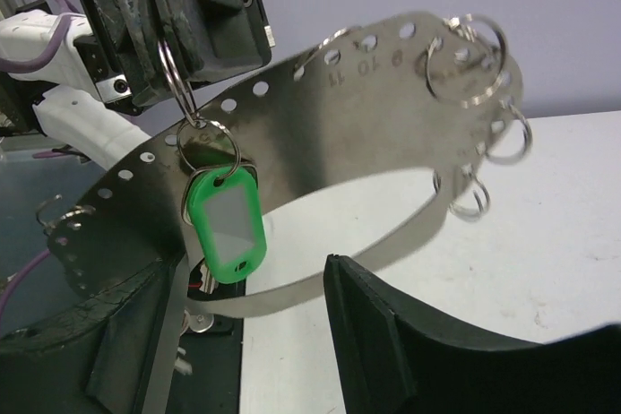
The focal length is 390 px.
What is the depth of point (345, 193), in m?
0.569
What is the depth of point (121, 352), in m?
0.082
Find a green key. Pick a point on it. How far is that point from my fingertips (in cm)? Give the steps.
Where the fingertips would meet: pixel (255, 262), depth ≈ 14.9 cm
Green key: pixel (222, 199), depth ≈ 14.4 cm
Forward = object depth - fingertip depth = 14.4 - 14.9 = -0.5 cm
Right of the fingertips ≈ -1.2 cm
Down from the fingertips ≈ -2.4 cm
Distance = √(forward² + right² + down²) = √((-0.5)² + (-1.2)² + (-2.4)²) = 2.7 cm
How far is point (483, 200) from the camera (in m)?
0.530
